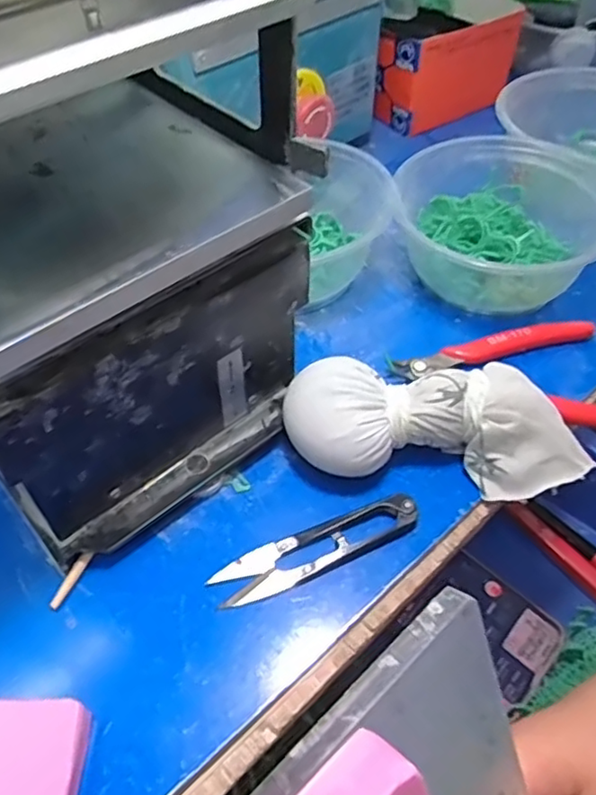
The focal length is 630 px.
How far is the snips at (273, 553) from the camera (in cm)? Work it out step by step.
Edge pixels: (220, 605), (417, 509)
Physical size: about 10.4 cm
Apparent size = sqrt((417 - 220)^2 + (605 - 509)^2) = 219 px
Distance from the camera = focal length * physical size / apparent size = 630 * 10.4 / 219 = 29.9 cm
